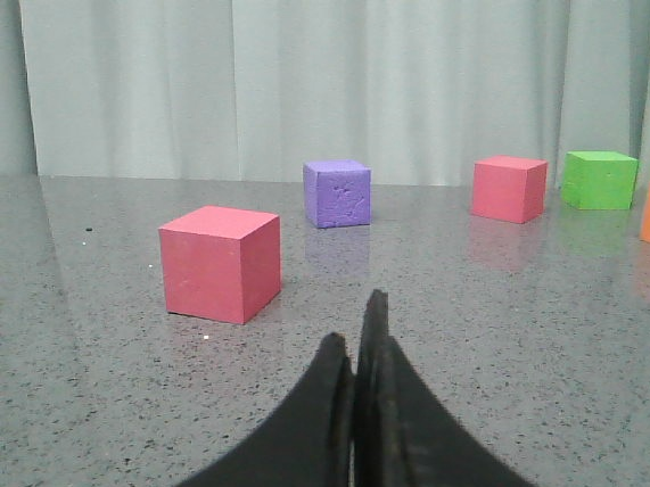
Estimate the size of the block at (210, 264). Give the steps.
Actual span: about 8.1 cm
Endpoints: (163, 264), (280, 264)
Apparent span = 280 - 163 = 117 px
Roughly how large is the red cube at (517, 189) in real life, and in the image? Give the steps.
Actual span: about 7.9 cm
Endpoints: (474, 186), (544, 192)
Apparent span = sqrt((544 - 474)^2 + (192 - 186)^2) = 70 px
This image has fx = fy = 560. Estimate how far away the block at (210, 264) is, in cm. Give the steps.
Depth = focal length * actual span / apparent span = 560 * 8.1 / 117 = 38.8 cm
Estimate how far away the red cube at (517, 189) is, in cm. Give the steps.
Depth = focal length * actual span / apparent span = 560 * 7.9 / 70 = 63.2 cm
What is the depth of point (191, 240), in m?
0.36
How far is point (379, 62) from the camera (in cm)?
74.3
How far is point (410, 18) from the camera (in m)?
0.73
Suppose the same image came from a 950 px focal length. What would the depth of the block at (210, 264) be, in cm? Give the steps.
Depth = focal length * actual span / apparent span = 950 * 8.1 / 117 = 65.8 cm
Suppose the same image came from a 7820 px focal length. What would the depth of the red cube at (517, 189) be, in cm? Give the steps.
Depth = focal length * actual span / apparent span = 7820 * 7.9 / 70 = 882.5 cm
